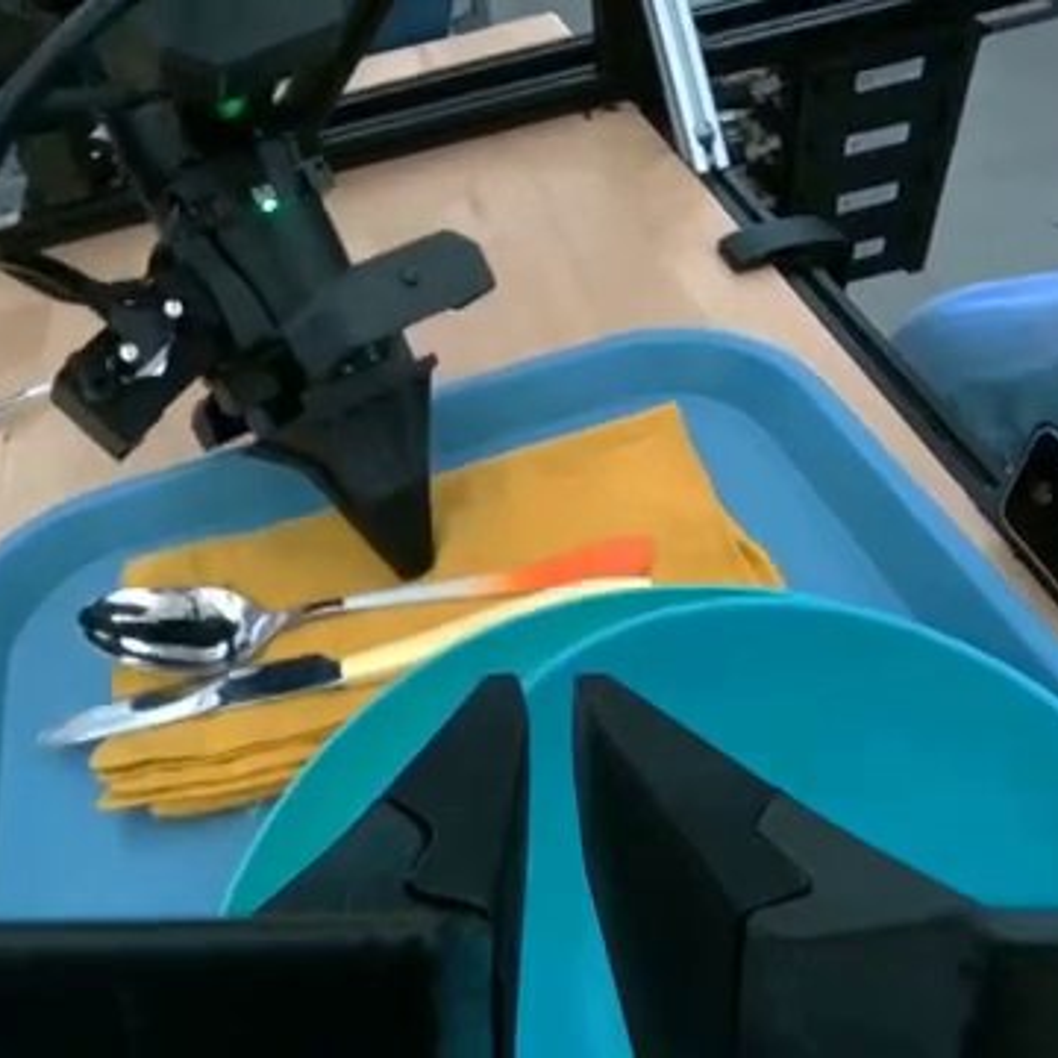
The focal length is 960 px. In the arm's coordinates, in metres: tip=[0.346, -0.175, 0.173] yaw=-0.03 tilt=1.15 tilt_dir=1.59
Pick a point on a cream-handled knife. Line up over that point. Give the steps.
Cream-handled knife: pixel (307, 674)
Where the gripper would land: below the picture
Gap right in the picture ≈ -0.077 m
Gap up in the picture ≈ 0.132 m
Picture right, in the arm's axes = (cos(yaw), sin(yaw)) = (cos(-0.03), sin(-0.03)) = (1.000, -0.030)
Picture up, in the arm's axes = (-sin(yaw), cos(yaw)) = (0.030, 1.000)
Move = gap right × picture right + gap up × picture up = -0.077 × (1.000, -0.030) + 0.132 × (0.030, 1.000) = (-0.073, 0.134) m
Goal = tip + move = (0.346, -0.175) + (-0.073, 0.134) = (0.273, -0.041) m
Distance to move = √((-0.073)² + 0.134²) = 0.153 m
Lined up before moving (within 0.02 m)? 0.153 ≥ 0.02, so no
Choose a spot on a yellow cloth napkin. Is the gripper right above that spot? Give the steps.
Yellow cloth napkin: pixel (606, 483)
Where the gripper would land: below the picture
Gap right in the picture ≈ 0.032 m
Gap up in the picture ≈ 0.208 m
Picture right, in the arm's axes = (cos(yaw), sin(yaw)) = (cos(-0.03), sin(-0.03)) = (1.000, -0.030)
Picture up, in the arm's axes = (-sin(yaw), cos(yaw)) = (0.030, 1.000)
Move = gap right × picture right + gap up × picture up = 0.032 × (1.000, -0.030) + 0.208 × (0.030, 1.000) = (0.038, 0.207) m
Goal = tip + move = (0.346, -0.175) + (0.038, 0.207) = (0.384, 0.032) m
Distance to move = √(0.038² + 0.207²) = 0.210 m
Lined up (within 0.02 m)? 0.210 ≥ 0.02, so no
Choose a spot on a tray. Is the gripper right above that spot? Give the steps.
Tray: pixel (13, 853)
Where the gripper would land: below the picture
Gap right in the picture ≈ -0.174 m
Gap up in the picture ≈ 0.082 m
Picture right, in the arm's axes = (cos(yaw), sin(yaw)) = (cos(-0.03), sin(-0.03)) = (1.000, -0.030)
Picture up, in the arm's axes = (-sin(yaw), cos(yaw)) = (0.030, 1.000)
Move = gap right × picture right + gap up × picture up = -0.174 × (1.000, -0.030) + 0.082 × (0.030, 1.000) = (-0.172, 0.087) m
Goal = tip + move = (0.346, -0.175) + (-0.172, 0.087) = (0.174, -0.088) m
Distance to move = √((-0.172)² + 0.087²) = 0.193 m
Lined up (within 0.02 m)? 0.193 ≥ 0.02, so no
